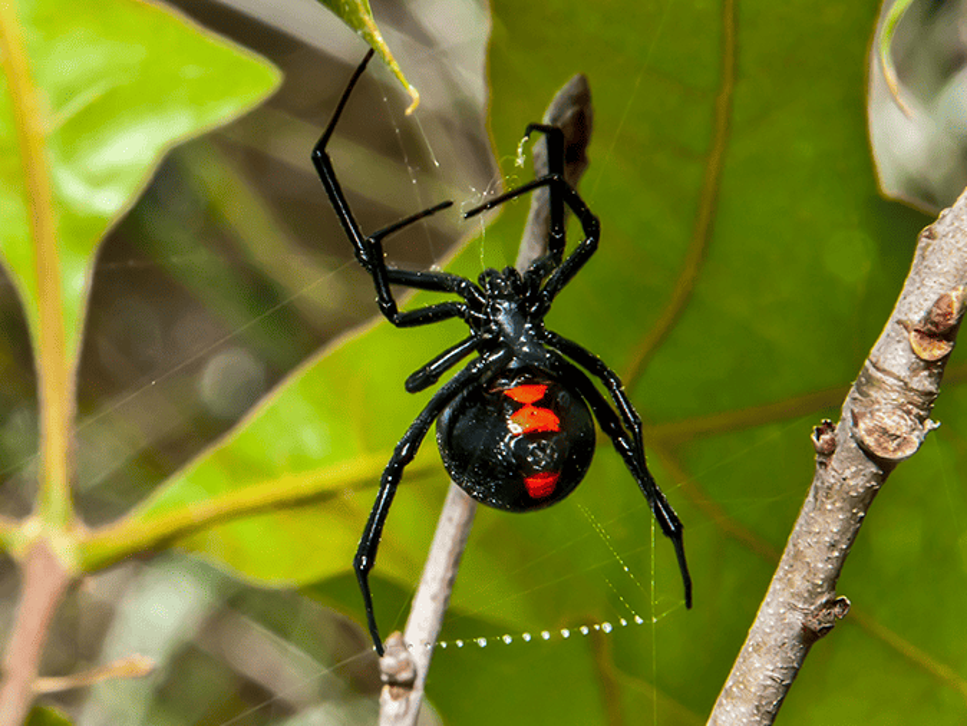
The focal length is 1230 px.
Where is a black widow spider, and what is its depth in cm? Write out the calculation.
Position in the image: (507, 378)
Opposite edges: (369, 55), (687, 606)
Apparent size = √((687 - 369)² + (606 - 55)²) = 636 px
Physical size ≈ 3.1 cm
Depth = focal length × physical size / apparent size = 1230 × 3.1 / 636 = 6.0 cm
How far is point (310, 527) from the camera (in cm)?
6.9
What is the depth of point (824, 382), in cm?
6.4
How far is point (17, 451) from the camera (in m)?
0.086
